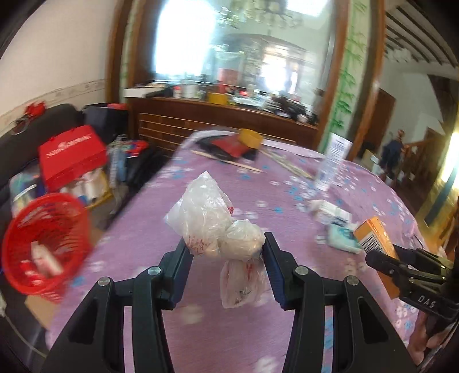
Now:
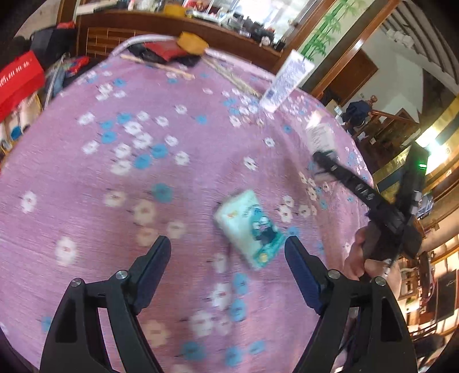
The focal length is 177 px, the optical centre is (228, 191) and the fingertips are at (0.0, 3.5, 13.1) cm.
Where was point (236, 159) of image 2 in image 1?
[310, 238]
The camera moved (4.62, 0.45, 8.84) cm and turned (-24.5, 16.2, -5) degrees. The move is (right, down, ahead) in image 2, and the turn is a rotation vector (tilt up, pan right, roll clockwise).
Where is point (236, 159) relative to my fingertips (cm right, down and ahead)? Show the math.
Same point in image 1: (310, 238)
Lens distortion: too large to triangulate
Depth ≈ 24.8 cm
Right of the camera = (x − centre x) × depth ÷ focal length = (236 − 228) × 24.8 ÷ 177 = 1.1 cm
Down from the camera = (y − centre y) × depth ÷ focal length = (159 − 191) × 24.8 ÷ 177 = -4.5 cm
Offset = (right, down, depth) − fingertips = (1.1, -4.5, 24.8) − (0.0, 3.5, 13.1) = (1.1, -8.0, 11.7) cm
If I closed now, would that point be between the fingertips? no
